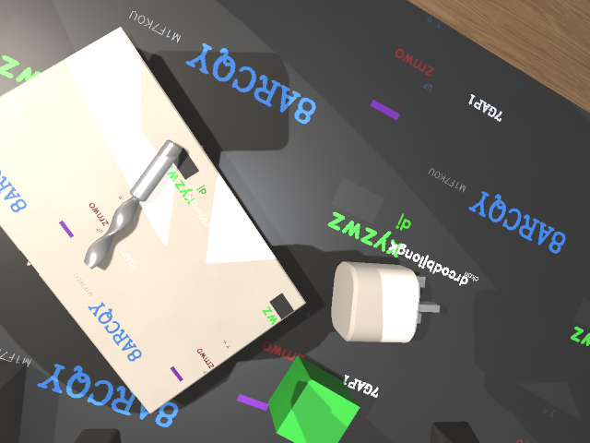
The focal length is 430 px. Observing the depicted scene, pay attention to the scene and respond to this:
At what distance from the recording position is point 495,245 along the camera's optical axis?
0.28m

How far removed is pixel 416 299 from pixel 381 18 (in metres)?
0.16

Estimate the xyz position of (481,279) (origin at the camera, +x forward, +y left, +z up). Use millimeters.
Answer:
(278, -121, -37)

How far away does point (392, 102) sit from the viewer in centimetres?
25.7

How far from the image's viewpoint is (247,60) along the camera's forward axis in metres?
0.24

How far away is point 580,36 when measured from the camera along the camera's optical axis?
49.96 inches

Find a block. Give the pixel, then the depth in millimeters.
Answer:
(312, 405), 226 millimeters

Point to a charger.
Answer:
(377, 302)

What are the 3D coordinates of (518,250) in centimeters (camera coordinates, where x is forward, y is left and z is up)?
(28.2, -14.6, -1.9)

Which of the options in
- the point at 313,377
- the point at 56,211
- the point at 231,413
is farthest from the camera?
the point at 231,413

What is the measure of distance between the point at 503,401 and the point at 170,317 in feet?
0.74

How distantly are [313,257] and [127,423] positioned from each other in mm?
140

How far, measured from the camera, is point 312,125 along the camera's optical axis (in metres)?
0.25

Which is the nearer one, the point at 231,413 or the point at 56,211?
the point at 56,211

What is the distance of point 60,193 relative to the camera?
0.653ft

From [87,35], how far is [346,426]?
24.7cm

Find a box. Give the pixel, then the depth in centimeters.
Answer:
(173, 244), 21.1 centimeters

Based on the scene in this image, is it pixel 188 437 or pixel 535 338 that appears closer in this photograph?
pixel 188 437

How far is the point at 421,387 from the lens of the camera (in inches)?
10.83

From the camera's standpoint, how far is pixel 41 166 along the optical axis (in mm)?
197
